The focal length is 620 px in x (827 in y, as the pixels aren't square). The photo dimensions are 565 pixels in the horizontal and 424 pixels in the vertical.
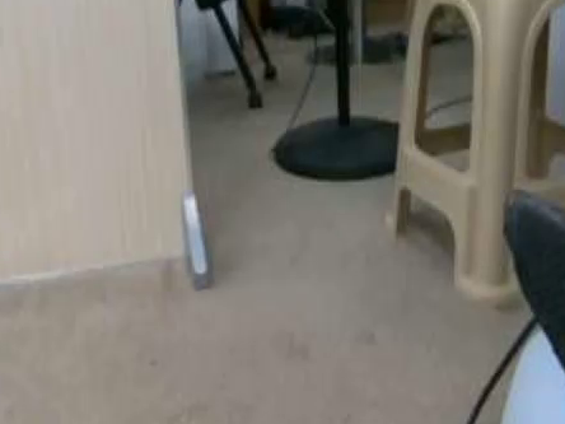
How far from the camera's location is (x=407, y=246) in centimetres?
136.8

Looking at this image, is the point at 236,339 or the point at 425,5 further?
the point at 425,5

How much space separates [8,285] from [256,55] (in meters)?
2.107

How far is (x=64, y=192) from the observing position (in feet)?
4.170

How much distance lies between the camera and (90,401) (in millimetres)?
954

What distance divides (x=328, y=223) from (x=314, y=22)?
230.6 cm

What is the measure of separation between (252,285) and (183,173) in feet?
0.786

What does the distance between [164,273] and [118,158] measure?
206 millimetres

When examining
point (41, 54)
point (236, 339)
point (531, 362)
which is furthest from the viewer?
point (41, 54)

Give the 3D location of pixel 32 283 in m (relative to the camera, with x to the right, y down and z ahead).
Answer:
(-0.542, 0.117, 1.290)

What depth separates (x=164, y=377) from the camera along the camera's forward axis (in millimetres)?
1002

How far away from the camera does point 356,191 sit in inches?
65.13

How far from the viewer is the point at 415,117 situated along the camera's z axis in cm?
136.5

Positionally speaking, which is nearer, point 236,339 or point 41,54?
point 236,339

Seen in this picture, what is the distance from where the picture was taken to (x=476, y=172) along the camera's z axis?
117.3 cm

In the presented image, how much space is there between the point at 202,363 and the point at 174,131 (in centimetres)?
42.4

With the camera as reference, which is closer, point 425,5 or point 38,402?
point 38,402

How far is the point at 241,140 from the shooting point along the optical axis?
209.0 cm

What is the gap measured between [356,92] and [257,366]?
1686 mm

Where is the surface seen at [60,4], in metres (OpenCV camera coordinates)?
(-0.441, -0.310, 1.193)

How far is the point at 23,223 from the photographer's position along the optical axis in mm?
1265

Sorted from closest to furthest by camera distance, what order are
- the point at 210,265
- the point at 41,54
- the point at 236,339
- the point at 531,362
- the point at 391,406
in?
1. the point at 531,362
2. the point at 391,406
3. the point at 236,339
4. the point at 41,54
5. the point at 210,265

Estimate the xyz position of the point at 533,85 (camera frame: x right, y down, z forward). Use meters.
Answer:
(0.473, -0.180, 1.259)
